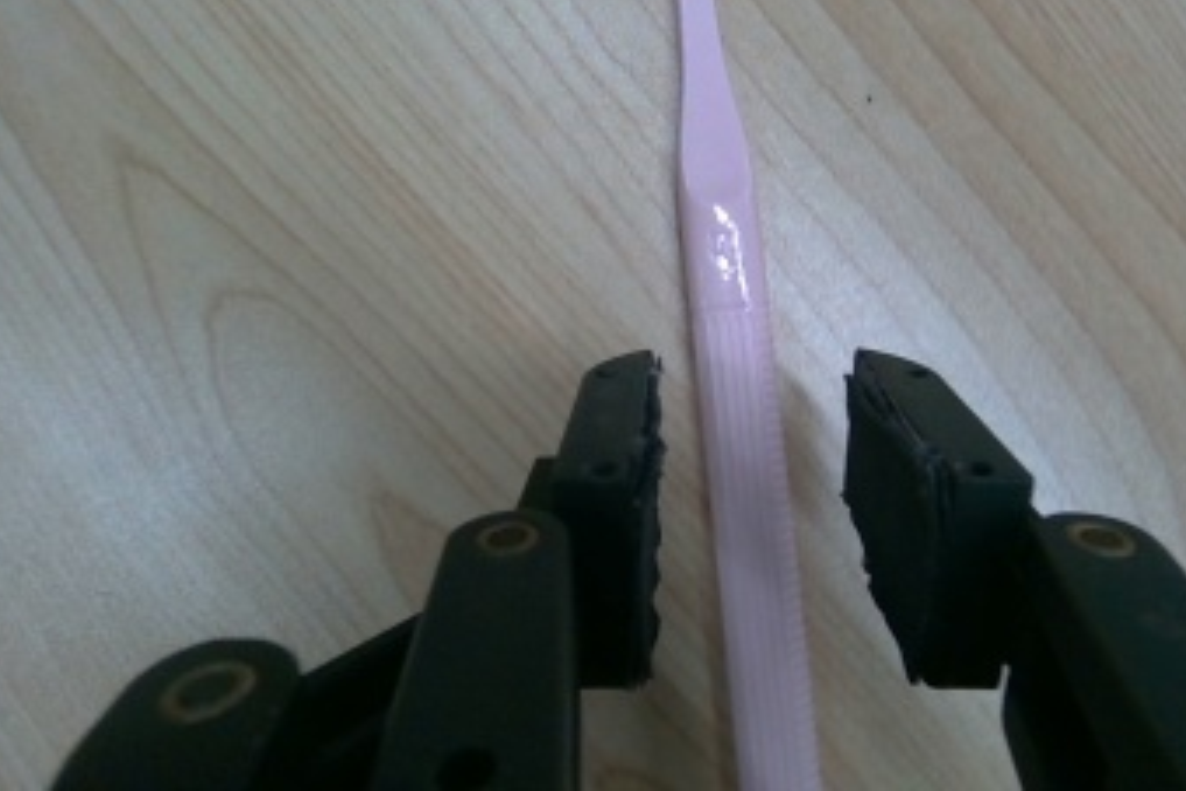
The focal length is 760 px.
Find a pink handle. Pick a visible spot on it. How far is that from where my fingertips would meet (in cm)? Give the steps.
Where the fingertips would meet: pixel (747, 414), depth: about 11.2 cm
Pink handle: pixel (736, 302), depth: about 12.9 cm
Forward = object depth - fingertip depth = 12.9 - 11.2 = 1.7 cm
Right of the fingertips: about -0.1 cm
Down from the fingertips: about -1.8 cm
Straight-line distance = sqrt(forward^2 + right^2 + down^2) = sqrt(1.7^2 + (-0.1)^2 + (-1.8)^2) = 2.5 cm
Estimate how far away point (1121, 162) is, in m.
0.133
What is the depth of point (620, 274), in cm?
12.9
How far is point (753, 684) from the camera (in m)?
0.124
